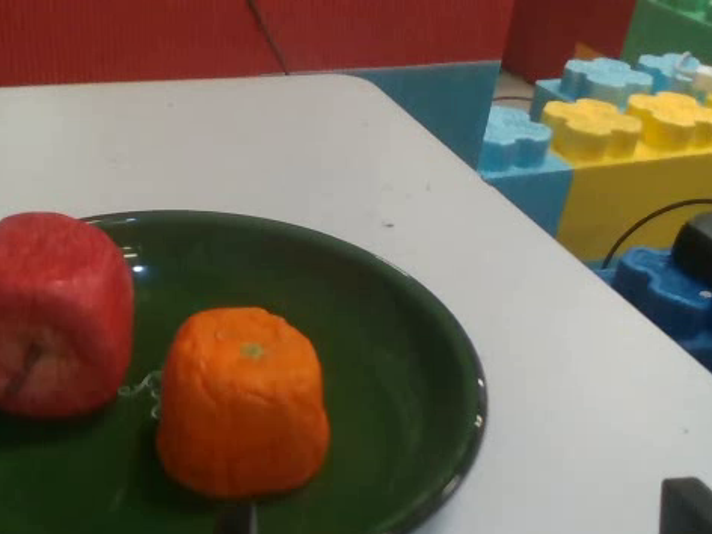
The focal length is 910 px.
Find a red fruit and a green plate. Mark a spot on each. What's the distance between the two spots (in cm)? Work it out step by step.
Red fruit: at (35, 320), depth ≈ 31.3 cm
Green plate: at (68, 504), depth ≈ 31.3 cm
Difference across the image ≈ 6.4 cm
Depth difference = 31.3 - 31.3 = 0.0 cm
Straight-line distance = √(difference across the image² + depth difference²) = √(6.4² + 0.0²) = 6.4 cm
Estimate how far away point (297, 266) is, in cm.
41.8
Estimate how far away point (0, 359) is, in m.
0.323
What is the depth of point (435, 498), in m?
0.292
